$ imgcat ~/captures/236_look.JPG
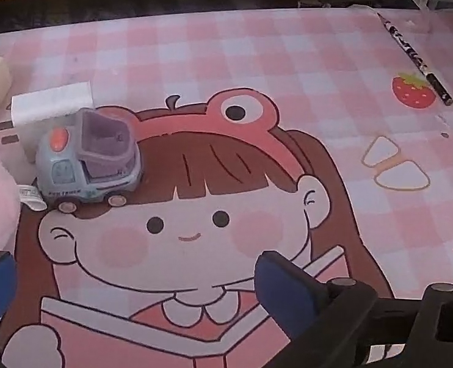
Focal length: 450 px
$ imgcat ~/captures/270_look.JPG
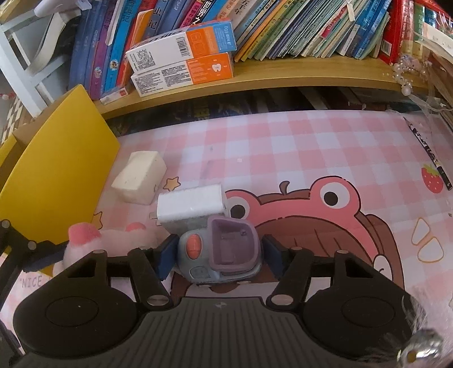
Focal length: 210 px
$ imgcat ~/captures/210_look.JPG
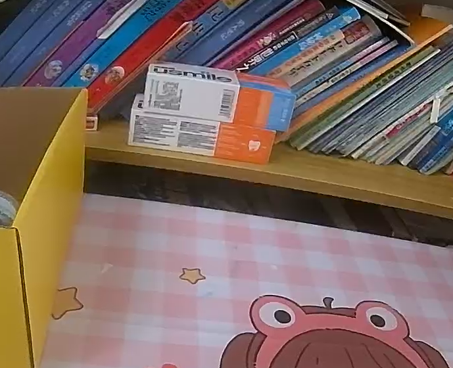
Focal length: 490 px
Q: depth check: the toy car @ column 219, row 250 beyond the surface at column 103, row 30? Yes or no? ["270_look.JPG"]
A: no
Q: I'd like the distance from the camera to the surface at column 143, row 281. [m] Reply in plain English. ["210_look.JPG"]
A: From the look of it, the surface at column 143, row 281 is 0.373 meters from the camera.
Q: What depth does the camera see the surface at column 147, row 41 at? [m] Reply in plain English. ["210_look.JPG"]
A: The distance from the camera to the surface at column 147, row 41 is 0.494 meters.
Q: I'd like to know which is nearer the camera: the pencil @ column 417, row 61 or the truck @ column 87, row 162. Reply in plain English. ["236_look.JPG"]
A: When the pencil @ column 417, row 61 and the truck @ column 87, row 162 are compared by distance to the camera, the closer is the truck.
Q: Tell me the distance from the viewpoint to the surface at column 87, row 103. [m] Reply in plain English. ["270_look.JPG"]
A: The scene depth at the surface at column 87, row 103 is 0.214 meters.
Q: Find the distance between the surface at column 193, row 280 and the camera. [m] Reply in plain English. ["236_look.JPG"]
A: The range from the camera to the surface at column 193, row 280 is 0.232 meters.
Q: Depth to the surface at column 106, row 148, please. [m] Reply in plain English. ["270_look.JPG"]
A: From where the picture was taken, the surface at column 106, row 148 is about 0.255 meters away.
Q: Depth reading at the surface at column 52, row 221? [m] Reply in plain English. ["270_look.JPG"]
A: The surface at column 52, row 221 lies at roughly 0.159 meters from the camera.
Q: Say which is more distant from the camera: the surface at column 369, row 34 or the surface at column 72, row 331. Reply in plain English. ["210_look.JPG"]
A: Checking the surface at column 369, row 34 against the surface at column 72, row 331, the farther from the camera turns out to be the surface at column 369, row 34.
